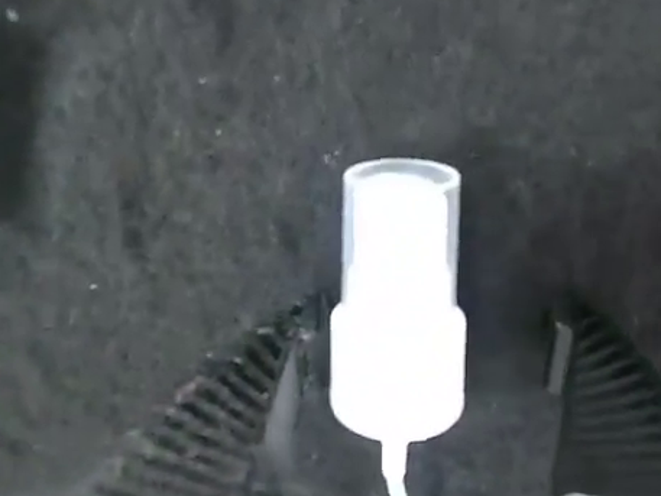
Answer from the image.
farther of the point at (349,140) and the point at (55,368) - The point at (55,368).
distance between the point at (262,81) and the point at (188,450) - 5.3 centimetres.
Euclidean distance the point at (554,284) to the point at (55,368) - 8.9 centimetres.
the point at (262,81) range from camera - 9.6 centimetres.
